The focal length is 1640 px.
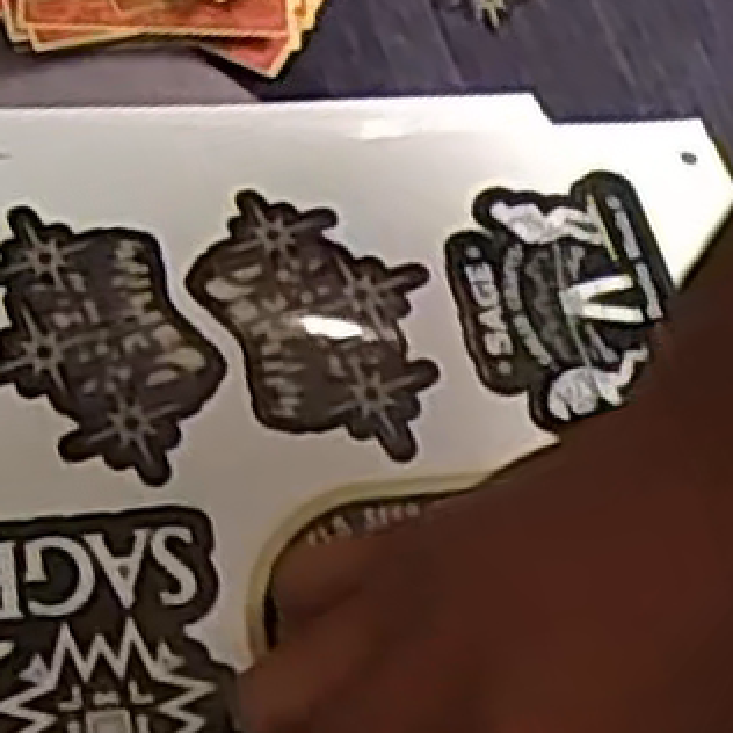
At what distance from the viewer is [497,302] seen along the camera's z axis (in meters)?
0.41

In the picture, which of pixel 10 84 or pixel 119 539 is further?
pixel 10 84

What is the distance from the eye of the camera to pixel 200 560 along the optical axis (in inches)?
14.40

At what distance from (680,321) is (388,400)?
7.5 centimetres

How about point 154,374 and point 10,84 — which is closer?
point 154,374

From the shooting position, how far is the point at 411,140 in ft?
1.44

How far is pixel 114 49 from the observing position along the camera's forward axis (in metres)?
0.46

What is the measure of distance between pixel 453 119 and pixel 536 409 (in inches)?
3.72

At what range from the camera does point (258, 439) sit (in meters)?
0.38

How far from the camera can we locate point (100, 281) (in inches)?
15.39

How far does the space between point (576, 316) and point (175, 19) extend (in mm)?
148

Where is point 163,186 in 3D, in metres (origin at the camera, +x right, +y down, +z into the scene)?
(-0.051, -0.045, 0.410)

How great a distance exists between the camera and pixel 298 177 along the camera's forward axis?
421 millimetres

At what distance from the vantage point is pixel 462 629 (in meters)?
0.31

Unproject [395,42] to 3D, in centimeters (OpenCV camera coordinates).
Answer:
(0.8, -9.4, 47.7)

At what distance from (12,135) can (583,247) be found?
15.0 cm

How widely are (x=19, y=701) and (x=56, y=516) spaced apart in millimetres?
43

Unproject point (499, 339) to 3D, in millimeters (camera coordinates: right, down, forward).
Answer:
(32, -7, 402)

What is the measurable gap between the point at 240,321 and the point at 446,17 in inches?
5.60

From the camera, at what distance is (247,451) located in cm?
37.8
